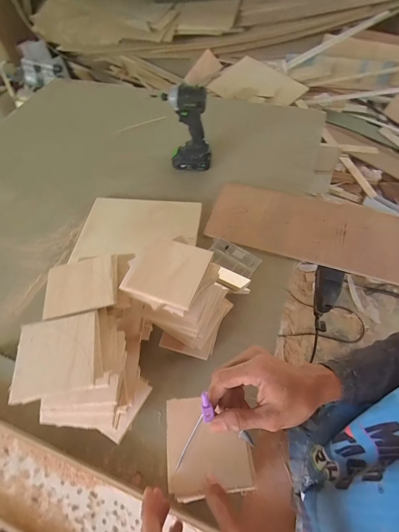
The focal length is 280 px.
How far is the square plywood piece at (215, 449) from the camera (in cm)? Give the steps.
Endpoints: (198, 397), (198, 500)
Real size ≈ 13.4 cm
Size in pixels = 500 - 397 = 103 px
Distance = focal length × real size / size in pixels = 280 × 13.4 / 103 = 36.4 cm
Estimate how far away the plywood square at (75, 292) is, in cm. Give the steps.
Endpoints: (45, 294), (117, 278)
Real size ≈ 11.6 cm
Size in pixels = √((117 - 45)² + (294 - 278)²) = 74 px
Distance = focal length × real size / size in pixels = 280 × 11.6 / 74 = 43.9 cm
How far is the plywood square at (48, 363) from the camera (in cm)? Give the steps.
Endpoints: (96, 311), (9, 404)
Real size ≈ 16.7 cm
Size in pixels = √((96 - 9)² + (404 - 311)²) = 127 px
Distance = focal length × real size / size in pixels = 280 × 16.7 / 127 = 36.8 cm
